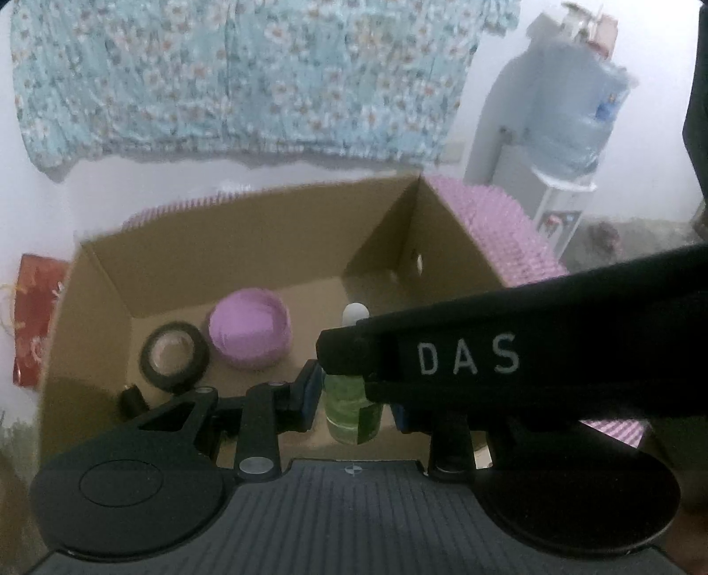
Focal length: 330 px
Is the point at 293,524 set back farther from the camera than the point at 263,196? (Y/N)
N.
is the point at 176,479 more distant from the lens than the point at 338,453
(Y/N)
N.
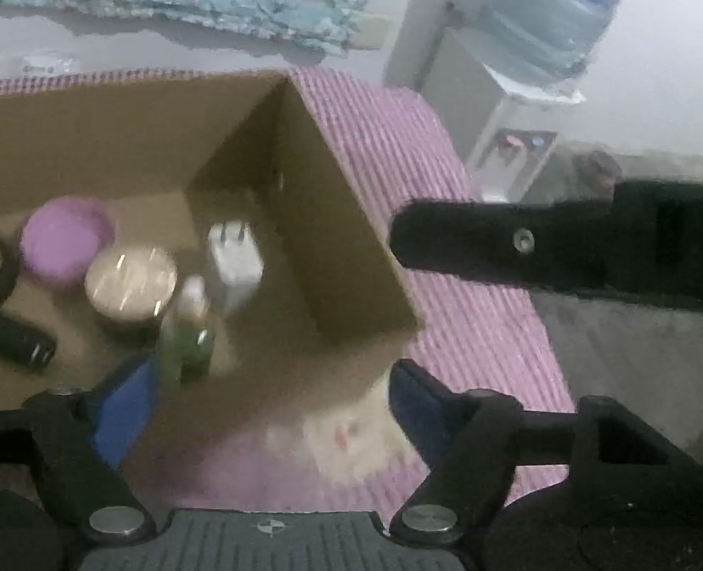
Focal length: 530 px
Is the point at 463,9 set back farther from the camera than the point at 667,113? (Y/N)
N.
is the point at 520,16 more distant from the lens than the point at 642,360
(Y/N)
N.
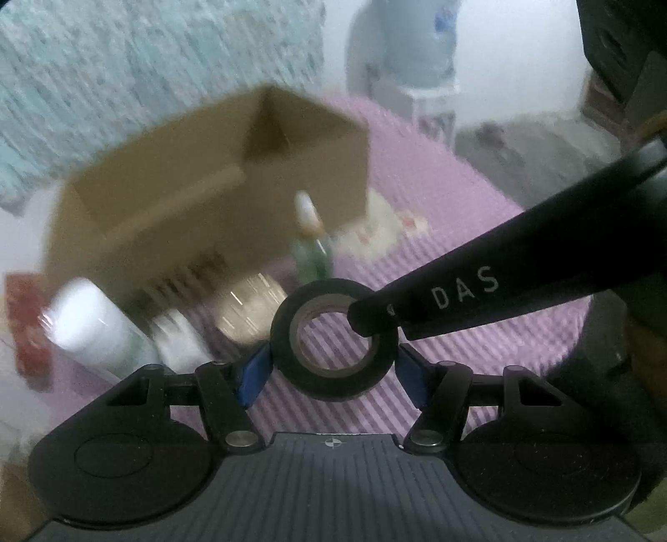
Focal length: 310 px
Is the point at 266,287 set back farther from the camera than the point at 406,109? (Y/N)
N.
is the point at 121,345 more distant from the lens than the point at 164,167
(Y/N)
N.
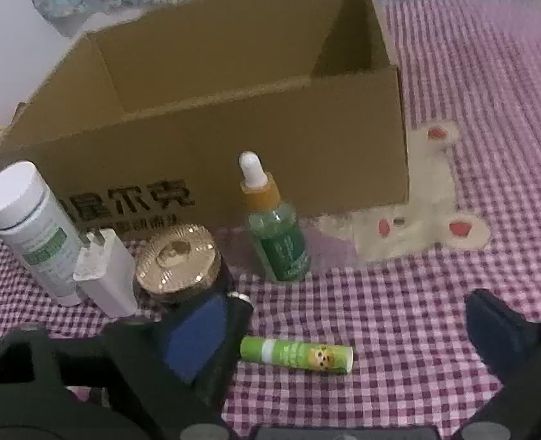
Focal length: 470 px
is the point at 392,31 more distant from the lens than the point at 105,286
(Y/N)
Y.
